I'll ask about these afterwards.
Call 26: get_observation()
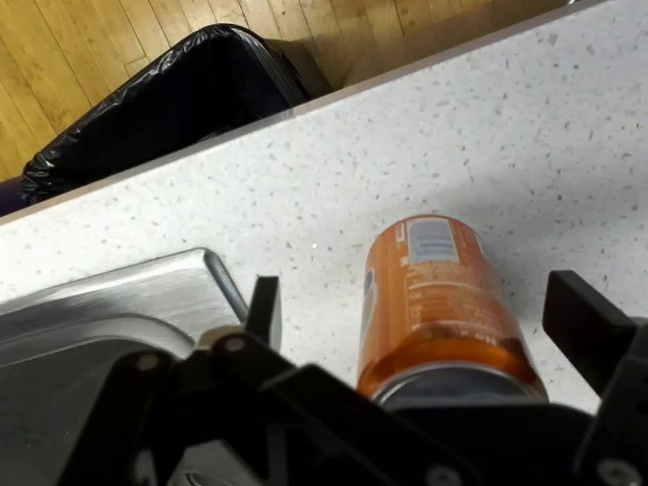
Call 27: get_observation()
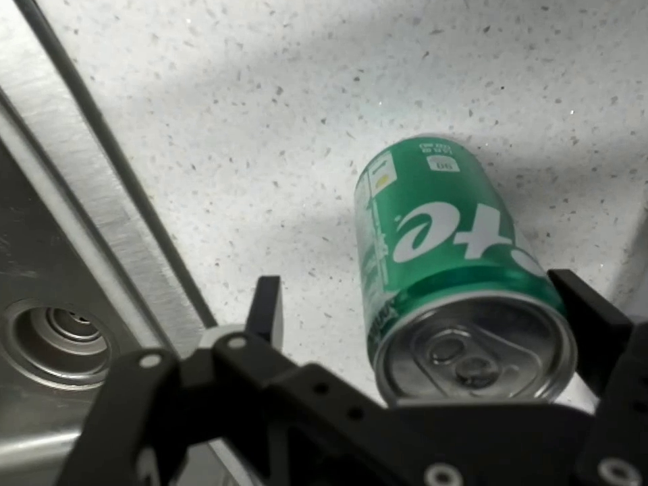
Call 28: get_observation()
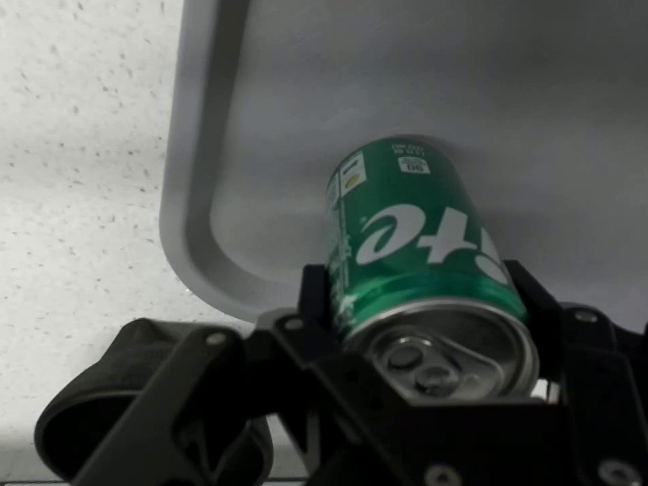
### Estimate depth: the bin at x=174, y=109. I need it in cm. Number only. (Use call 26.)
60.6

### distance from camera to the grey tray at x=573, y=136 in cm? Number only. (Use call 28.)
20.8

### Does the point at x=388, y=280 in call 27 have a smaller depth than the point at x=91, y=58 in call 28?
yep

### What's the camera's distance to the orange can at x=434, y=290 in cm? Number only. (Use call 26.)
16.4

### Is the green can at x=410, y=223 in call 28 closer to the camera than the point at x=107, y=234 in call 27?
yep

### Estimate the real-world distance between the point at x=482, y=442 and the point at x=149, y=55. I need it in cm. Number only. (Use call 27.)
17.7

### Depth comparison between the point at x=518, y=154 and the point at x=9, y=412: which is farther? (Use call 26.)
point at x=9, y=412

